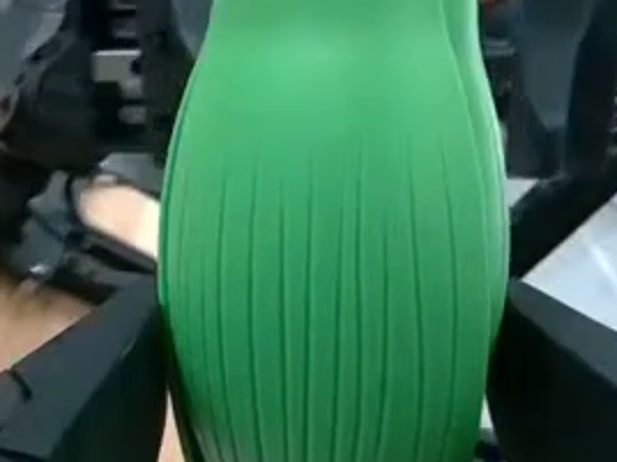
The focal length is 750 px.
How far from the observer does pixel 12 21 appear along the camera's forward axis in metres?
2.323

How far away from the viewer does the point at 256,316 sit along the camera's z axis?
8.4 centimetres

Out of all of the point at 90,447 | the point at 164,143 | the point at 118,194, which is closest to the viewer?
the point at 90,447

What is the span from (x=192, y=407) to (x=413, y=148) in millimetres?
42

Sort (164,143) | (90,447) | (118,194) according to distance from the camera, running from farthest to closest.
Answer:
1. (118,194)
2. (164,143)
3. (90,447)

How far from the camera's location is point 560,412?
0.085 m

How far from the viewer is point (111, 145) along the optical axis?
236 millimetres

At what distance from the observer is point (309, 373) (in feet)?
0.275

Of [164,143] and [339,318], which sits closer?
[339,318]

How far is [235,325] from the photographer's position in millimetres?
85

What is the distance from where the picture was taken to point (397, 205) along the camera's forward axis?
80 mm

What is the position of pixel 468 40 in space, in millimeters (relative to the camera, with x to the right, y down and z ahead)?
(19, -22, 87)

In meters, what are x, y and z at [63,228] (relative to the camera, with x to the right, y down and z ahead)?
(-0.207, -0.002, 0.620)

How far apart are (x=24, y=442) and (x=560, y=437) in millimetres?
57

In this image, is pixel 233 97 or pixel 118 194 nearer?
pixel 233 97

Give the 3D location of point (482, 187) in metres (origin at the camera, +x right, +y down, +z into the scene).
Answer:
(0.019, -0.005, 0.085)

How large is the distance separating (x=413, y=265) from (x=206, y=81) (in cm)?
3.2

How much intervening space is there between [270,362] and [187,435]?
2.0cm

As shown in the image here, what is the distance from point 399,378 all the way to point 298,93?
33mm

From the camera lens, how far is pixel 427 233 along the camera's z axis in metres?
0.081

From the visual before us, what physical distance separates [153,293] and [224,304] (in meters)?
0.016

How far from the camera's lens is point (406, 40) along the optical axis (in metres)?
0.081
